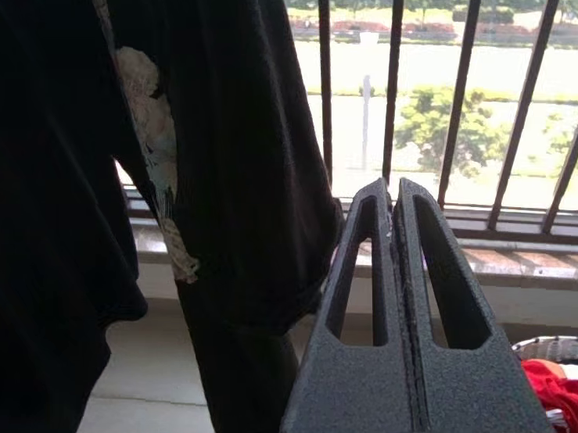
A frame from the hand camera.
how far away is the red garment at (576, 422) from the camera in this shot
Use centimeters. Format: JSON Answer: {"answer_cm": 71.9}
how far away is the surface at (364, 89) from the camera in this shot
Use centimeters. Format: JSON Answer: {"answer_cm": 105.0}
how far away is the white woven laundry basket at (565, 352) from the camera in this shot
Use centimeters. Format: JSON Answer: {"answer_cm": 95.3}
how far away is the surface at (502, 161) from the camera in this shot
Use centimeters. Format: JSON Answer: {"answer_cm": 108.9}
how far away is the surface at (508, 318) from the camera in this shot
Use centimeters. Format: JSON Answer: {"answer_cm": 126.2}
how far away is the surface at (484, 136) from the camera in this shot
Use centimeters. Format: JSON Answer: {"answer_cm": 106.6}
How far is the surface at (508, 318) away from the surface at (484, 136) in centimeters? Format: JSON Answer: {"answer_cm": 50.5}
